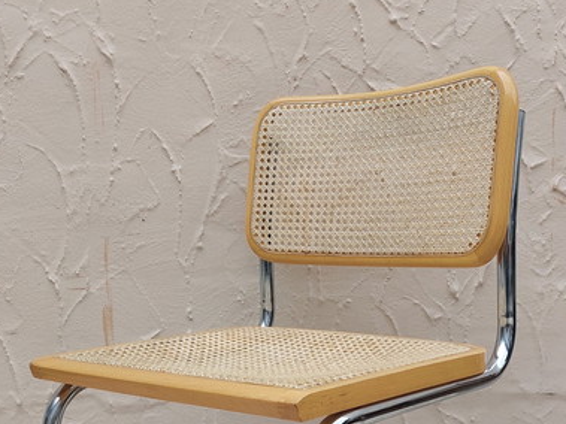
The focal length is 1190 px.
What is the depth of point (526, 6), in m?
1.95
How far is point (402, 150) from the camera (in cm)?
172.1
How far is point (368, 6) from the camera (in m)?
1.95
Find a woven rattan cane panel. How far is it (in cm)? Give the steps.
Location: (272, 354)
Opposite edges: (63, 357), (472, 348)
Apparent size = sqrt((472 - 63)^2 + (357 - 348)^2) = 409 px
Actual size ≈ 54.2 cm
Depth = focal length * actual size / apparent size = 1190 * 54.2 / 409 = 157.7 cm
